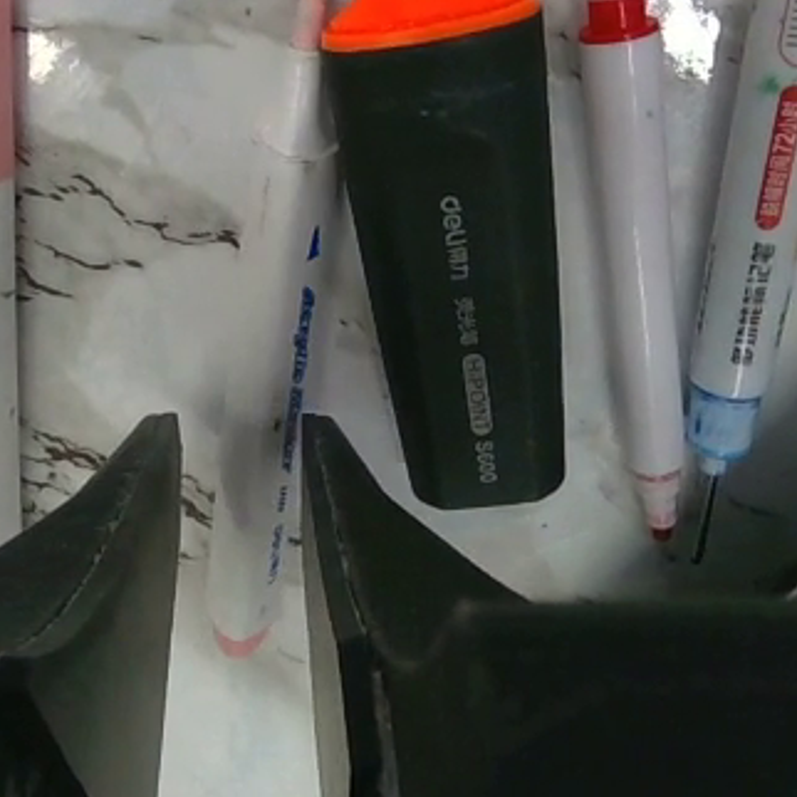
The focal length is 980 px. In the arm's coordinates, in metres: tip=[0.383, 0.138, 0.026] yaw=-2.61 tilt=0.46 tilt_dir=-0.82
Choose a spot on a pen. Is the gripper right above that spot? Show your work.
Pen: at (280, 261)
Going straight down, the gripper lands at: (245, 416)
Error right in the image ≈ 0.006 m
Error up in the image ≈ 0.026 m
Image right, in the arm's axes = (cos(yaw), sin(yaw)) = (cos(-2.61), sin(-2.61)) = (-0.862, -0.507)
Image up, in the arm's axes = (-sin(yaw), cos(yaw)) = (0.507, -0.862)
Move = error right × image right + error up × image up = 0.006 × (-0.862, -0.507) + 0.026 × (0.507, -0.862) = (0.008, -0.025) m
Goal = tip + move = (0.383, 0.138) + (0.008, -0.025) = (0.391, 0.113) m
Length of the move = √(0.008² + (-0.025)²) = 0.026 m
Lined up (within 0.02 m)? 0.026 ≥ 0.02, so no
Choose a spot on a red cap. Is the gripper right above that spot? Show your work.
Red cap: at (615, 13)
Going straight down, the gripper lands at: (245, 416)
Error right in the image ≈ 0.049 m
Error up in the image ≈ 0.063 m
Image right, in the arm's axes = (cos(yaw), sin(yaw)) = (cos(-2.61), sin(-2.61)) = (-0.862, -0.507)
Image up, in the arm's axes = (-sin(yaw), cos(yaw)) = (0.507, -0.862)
Move = error right × image right + error up × image up = 0.049 × (-0.862, -0.507) + 0.063 × (0.507, -0.862) = (-0.010, -0.079) m
Goal = tip + move = (0.383, 0.138) + (-0.010, -0.079) = (0.373, 0.059) m
Length of the move = √((-0.010)² + (-0.079)²) = 0.080 m
Lined up (within 0.02 m)? 0.080 ≥ 0.02, so no
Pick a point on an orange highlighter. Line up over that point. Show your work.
Orange highlighter: at (434, 58)
Going straight down, the gripper lands at: (245, 416)
Error right in the image ≈ 0.026 m
Error up in the image ≈ 0.059 m
Image right, in the arm's axes = (cos(yaw), sin(yaw)) = (cos(-2.61), sin(-2.61)) = (-0.862, -0.507)
Image up, in the arm's axes = (-sin(yaw), cos(yaw)) = (0.507, -0.862)
Move = error right × image right + error up × image up = 0.026 × (-0.862, -0.507) + 0.059 × (0.507, -0.862) = (0.008, -0.064) m
Goal = tip + move = (0.383, 0.138) + (0.008, -0.064) = (0.391, 0.074) m
Length of the move = √(0.008² + (-0.064)²) = 0.064 m
Lined up to begin with (within 0.02 m)? 0.064 ≥ 0.02, so no
